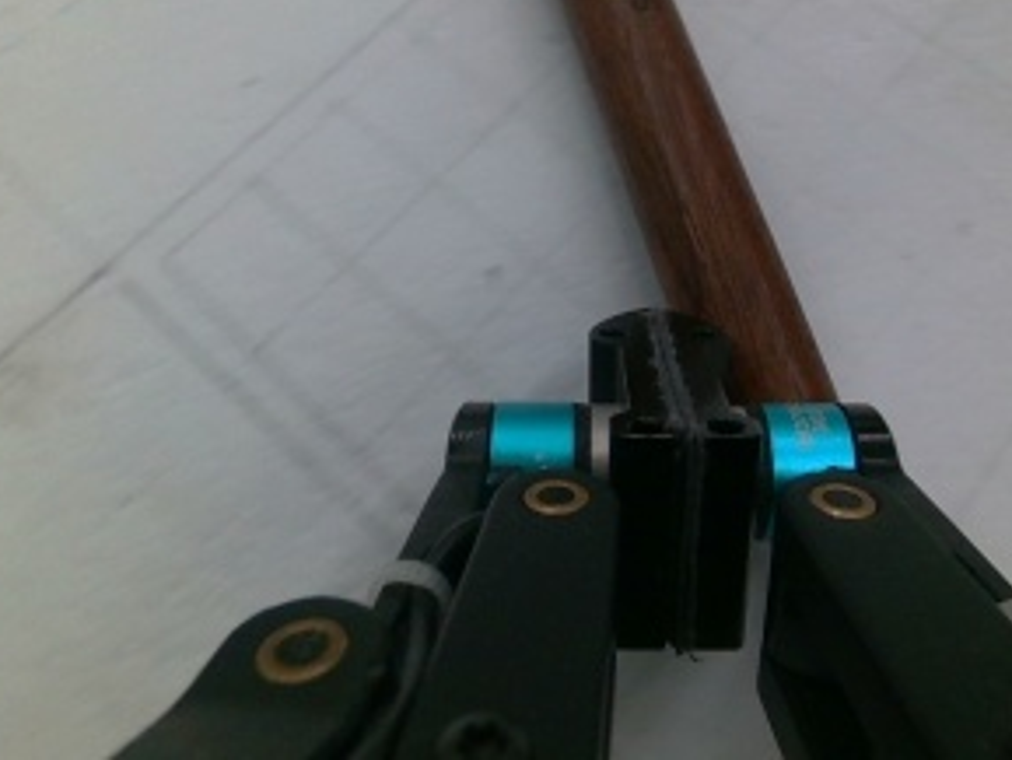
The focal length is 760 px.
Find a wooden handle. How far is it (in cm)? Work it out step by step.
Pixel: (716, 257)
Endpoints: (630, 182), (731, 141)
Apparent size = sqrt((731 - 630)^2 + (182 - 141)^2) = 109 px
Real size: about 1.4 cm
Depth = focal length * real size / apparent size = 760 * 1.4 / 109 = 9.8 cm
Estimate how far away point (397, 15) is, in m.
0.140
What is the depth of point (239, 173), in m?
0.129
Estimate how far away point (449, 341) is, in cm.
11.7
